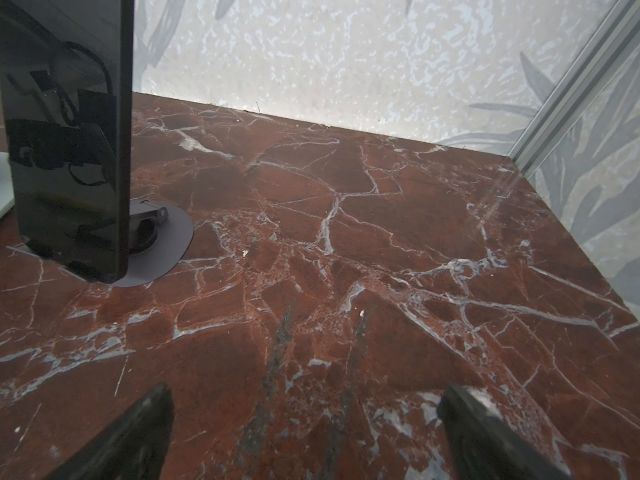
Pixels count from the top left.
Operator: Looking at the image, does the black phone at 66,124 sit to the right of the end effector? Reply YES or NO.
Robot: NO
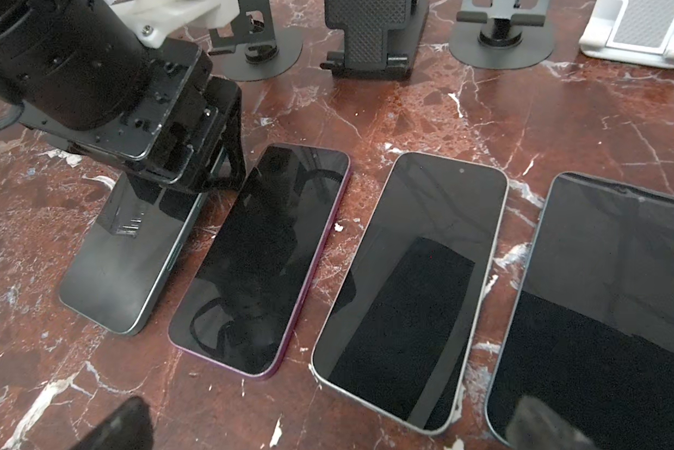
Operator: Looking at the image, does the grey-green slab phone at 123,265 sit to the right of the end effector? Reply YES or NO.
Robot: NO
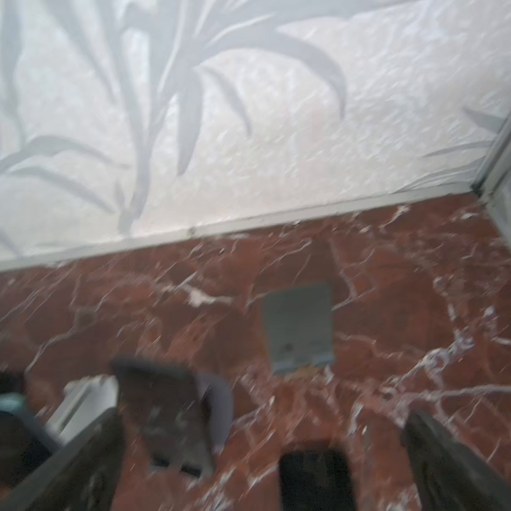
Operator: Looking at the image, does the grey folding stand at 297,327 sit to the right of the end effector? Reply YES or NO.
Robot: YES
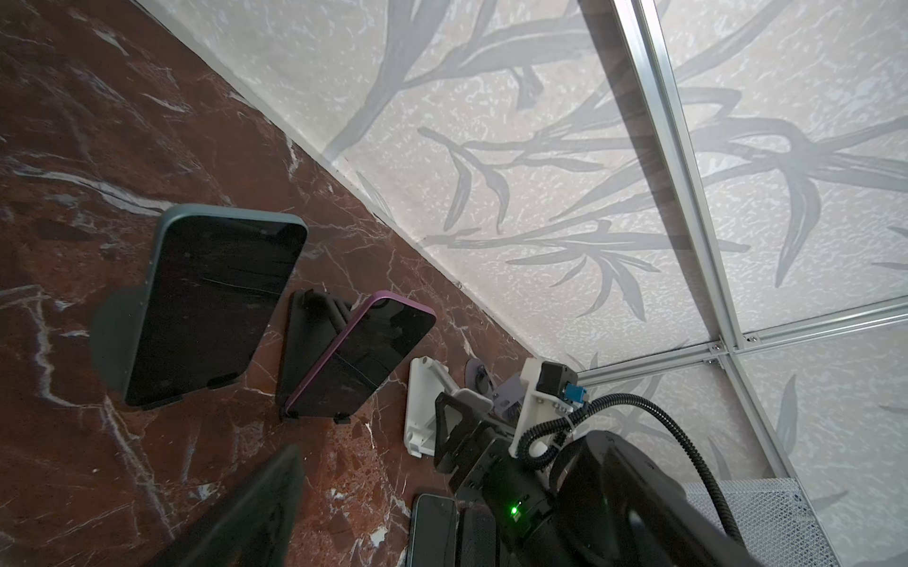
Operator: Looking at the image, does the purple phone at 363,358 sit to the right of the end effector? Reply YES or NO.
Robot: NO
